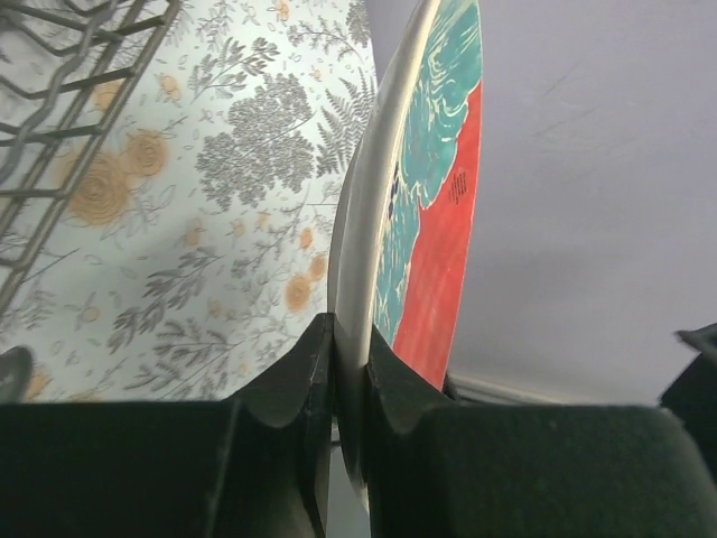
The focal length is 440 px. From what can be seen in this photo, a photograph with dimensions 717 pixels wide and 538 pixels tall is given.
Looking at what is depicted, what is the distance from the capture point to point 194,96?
1.029 feet

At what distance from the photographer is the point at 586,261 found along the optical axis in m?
0.566

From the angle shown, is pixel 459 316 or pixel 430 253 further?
pixel 459 316

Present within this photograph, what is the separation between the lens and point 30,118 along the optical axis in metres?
0.228

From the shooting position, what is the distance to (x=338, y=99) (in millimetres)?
465

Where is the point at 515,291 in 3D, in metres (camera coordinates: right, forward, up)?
(0.244, 0.644, -0.028)

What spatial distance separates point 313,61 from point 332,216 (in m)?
0.155

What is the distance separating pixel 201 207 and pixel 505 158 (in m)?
0.385

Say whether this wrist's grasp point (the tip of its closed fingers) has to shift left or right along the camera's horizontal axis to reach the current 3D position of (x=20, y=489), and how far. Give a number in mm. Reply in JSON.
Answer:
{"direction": "left", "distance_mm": 21}

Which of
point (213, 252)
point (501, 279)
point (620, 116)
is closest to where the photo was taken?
point (213, 252)

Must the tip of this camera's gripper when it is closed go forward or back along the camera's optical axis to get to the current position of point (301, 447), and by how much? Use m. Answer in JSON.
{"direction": "back", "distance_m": 0.088}

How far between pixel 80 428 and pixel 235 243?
1.126 feet

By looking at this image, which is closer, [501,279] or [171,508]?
[171,508]

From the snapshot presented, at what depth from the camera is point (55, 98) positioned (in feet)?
0.780

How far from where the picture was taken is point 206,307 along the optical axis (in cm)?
34.7

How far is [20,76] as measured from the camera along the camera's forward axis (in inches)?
8.72

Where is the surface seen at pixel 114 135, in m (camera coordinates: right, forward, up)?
(-0.145, 0.268, 0.085)

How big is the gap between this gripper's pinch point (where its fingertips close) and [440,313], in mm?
117

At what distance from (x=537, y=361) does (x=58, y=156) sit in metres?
0.674

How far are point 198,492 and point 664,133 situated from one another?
1.843ft

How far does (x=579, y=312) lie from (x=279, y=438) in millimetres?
655

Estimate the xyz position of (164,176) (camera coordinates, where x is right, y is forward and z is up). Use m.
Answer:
(-0.128, 0.301, 0.066)

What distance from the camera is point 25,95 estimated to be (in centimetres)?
22.5

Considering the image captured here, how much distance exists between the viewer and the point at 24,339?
0.239 metres

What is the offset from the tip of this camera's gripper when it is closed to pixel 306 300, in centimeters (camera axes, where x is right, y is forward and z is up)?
(-4.4, 31.0, -1.1)

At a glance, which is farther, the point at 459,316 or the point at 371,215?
the point at 459,316

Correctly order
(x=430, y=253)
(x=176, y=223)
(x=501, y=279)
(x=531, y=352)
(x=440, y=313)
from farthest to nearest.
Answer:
(x=531, y=352) → (x=501, y=279) → (x=176, y=223) → (x=440, y=313) → (x=430, y=253)
